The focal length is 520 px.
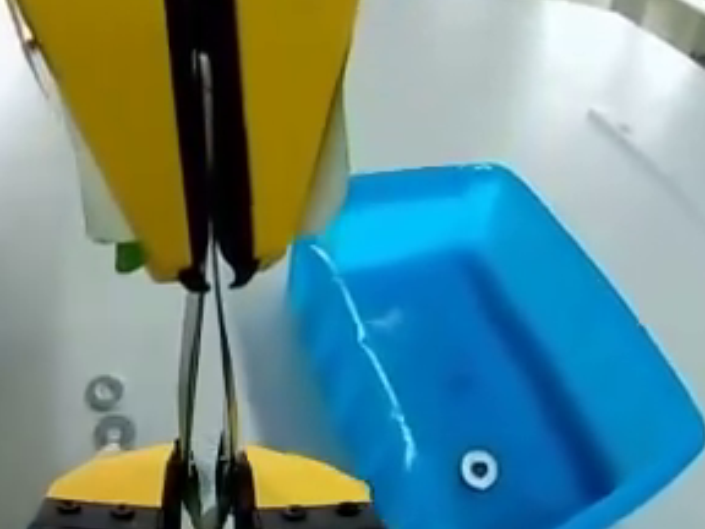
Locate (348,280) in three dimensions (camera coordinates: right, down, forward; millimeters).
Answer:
(-2, 7, 245)

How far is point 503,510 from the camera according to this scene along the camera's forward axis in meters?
0.175

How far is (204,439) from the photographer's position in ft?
0.580

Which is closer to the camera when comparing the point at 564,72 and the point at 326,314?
the point at 326,314

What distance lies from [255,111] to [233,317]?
0.575ft

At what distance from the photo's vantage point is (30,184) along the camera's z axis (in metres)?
0.257

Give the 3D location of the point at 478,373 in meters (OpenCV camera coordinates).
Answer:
(0.057, 0.047, 0.220)

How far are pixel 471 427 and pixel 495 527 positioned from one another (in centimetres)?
4.4

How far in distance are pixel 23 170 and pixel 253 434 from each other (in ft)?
0.721

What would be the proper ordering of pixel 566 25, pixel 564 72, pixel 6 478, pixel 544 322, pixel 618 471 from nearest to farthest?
pixel 6 478 → pixel 618 471 → pixel 544 322 → pixel 564 72 → pixel 566 25

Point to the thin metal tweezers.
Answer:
(189, 375)

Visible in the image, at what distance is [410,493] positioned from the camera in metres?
0.137

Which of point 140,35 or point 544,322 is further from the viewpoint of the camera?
point 544,322

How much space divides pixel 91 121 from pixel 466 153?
0.338 meters

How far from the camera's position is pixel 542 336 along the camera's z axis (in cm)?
23.1

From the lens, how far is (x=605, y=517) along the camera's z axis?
127 millimetres

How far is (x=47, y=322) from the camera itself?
0.196m

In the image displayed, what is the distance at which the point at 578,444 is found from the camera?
0.199 meters
